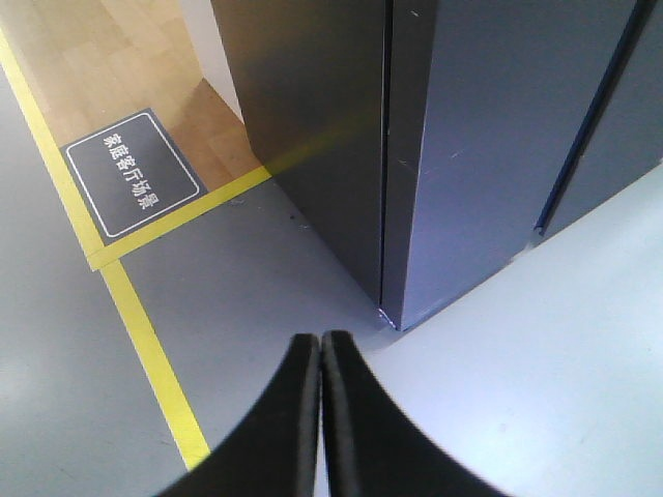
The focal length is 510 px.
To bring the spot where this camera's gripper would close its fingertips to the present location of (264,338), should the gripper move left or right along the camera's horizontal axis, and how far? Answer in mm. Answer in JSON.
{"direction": "left", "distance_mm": 121}

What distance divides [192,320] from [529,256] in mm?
774

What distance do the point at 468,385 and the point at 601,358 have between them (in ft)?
0.908

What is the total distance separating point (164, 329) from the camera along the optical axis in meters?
1.120

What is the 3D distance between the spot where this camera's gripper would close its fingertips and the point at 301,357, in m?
0.027

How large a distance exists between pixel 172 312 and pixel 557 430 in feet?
2.706

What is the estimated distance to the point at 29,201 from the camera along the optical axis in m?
1.327

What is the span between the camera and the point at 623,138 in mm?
962

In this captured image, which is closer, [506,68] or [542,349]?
[506,68]

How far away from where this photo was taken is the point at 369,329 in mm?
1090

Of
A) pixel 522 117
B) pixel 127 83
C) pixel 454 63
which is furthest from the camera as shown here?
pixel 127 83

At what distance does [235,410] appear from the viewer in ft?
3.352

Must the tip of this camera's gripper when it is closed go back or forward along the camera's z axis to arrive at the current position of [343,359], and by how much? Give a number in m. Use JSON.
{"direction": "back", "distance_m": 0.027}

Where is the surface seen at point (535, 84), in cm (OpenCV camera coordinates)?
(27.0, -18.6, 64.0)

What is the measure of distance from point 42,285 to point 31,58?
2.771 feet

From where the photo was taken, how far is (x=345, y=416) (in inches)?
3.29

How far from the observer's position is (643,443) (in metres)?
0.948

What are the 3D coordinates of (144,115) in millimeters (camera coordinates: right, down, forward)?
(-505, -334, 1451)

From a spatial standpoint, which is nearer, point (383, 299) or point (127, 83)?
point (383, 299)

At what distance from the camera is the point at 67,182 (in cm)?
135.1

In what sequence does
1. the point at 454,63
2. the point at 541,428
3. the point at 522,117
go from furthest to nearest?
the point at 541,428 → the point at 522,117 → the point at 454,63

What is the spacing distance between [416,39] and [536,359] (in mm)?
783

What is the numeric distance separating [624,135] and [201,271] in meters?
0.921

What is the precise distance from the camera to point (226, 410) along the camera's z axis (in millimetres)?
1023

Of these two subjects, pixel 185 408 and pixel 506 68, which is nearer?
pixel 506 68

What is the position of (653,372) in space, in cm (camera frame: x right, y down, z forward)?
(66.2, 27.9, 101.4)

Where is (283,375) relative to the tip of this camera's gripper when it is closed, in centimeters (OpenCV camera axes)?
(-0.7, -0.5, -3.2)
